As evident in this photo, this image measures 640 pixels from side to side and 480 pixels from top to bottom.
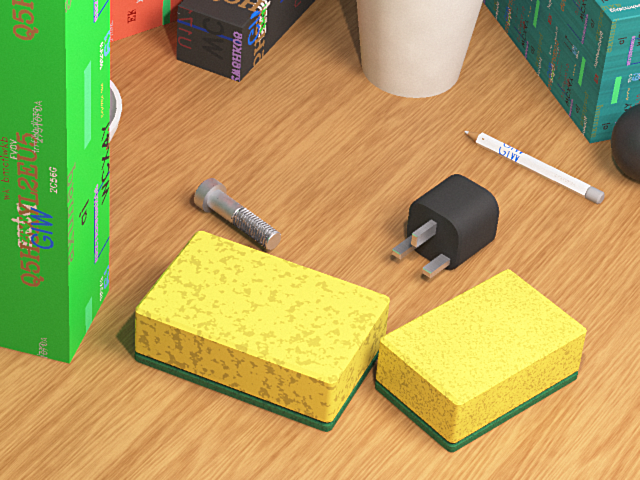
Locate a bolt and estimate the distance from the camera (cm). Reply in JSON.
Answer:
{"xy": [235, 213], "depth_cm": 124.0}

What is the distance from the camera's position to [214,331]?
1129mm

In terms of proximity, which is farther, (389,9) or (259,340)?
(389,9)

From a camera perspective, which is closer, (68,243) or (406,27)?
(68,243)

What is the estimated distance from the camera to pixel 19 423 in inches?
44.21

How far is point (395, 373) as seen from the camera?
113.6 cm

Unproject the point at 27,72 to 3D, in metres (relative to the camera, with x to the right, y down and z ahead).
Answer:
(-0.138, -0.079, 1.039)

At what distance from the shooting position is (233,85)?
135.2 cm

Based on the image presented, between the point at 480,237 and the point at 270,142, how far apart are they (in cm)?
15.6

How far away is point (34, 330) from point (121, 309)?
61 millimetres

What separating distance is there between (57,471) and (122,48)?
362 millimetres

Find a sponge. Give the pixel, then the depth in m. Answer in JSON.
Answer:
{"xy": [479, 359], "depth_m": 1.127}

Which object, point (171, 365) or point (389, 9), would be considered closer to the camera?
point (171, 365)

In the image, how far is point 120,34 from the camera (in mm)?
1378

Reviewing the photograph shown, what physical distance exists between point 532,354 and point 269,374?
0.136 metres

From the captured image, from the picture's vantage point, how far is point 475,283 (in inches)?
48.33

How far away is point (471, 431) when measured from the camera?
1.126 meters

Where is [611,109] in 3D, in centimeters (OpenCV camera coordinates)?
(17.5, -7.8, 131.8)

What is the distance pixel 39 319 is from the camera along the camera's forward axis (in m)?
1.142
